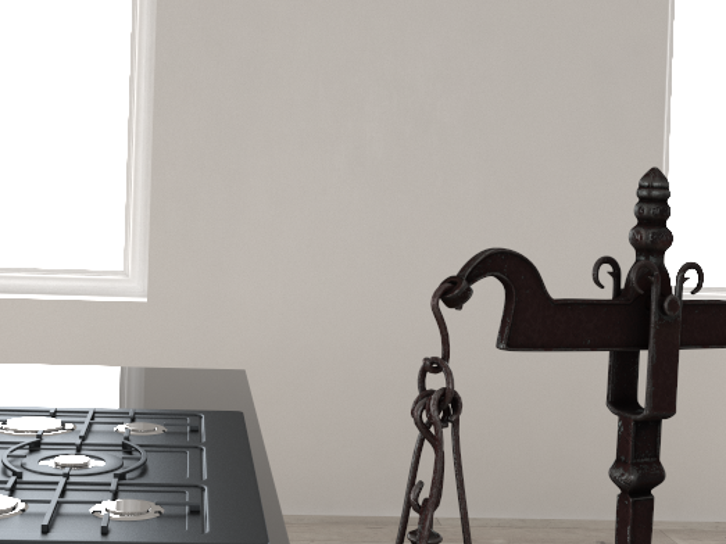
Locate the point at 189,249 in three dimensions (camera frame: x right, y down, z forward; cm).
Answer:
(-68, -9, 480)

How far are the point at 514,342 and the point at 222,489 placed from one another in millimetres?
1117

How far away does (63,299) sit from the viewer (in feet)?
15.6

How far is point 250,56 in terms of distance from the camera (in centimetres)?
477

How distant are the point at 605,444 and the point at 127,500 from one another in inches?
143

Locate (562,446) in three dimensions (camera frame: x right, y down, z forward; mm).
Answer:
(797, 694, 5079)

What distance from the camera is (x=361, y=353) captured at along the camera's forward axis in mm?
4935

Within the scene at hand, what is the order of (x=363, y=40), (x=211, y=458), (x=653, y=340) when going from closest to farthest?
(x=653, y=340) < (x=211, y=458) < (x=363, y=40)

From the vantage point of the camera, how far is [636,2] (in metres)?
4.96

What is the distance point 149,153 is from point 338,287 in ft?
3.09

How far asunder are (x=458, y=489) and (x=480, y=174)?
4254 millimetres

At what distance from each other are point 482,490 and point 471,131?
144 cm

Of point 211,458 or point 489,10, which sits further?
point 489,10

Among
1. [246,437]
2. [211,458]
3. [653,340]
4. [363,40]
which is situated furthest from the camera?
[363,40]

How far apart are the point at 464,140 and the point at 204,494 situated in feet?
10.8

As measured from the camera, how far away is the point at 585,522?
16.6ft

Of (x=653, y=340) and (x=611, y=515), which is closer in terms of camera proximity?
(x=653, y=340)

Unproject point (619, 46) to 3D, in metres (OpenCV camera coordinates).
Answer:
(1.03, -0.91, 4.97)

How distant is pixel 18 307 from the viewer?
473 cm

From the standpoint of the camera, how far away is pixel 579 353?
5.06 metres

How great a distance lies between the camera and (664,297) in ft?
2.69

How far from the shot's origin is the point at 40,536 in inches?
60.5

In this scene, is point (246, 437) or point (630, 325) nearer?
point (630, 325)
